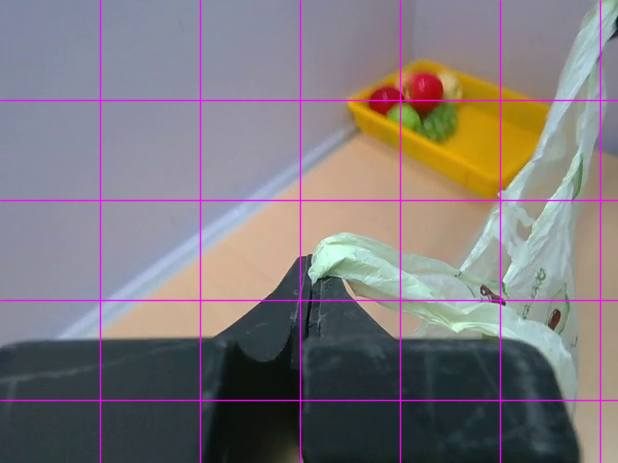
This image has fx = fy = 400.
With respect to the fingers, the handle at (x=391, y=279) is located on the right.
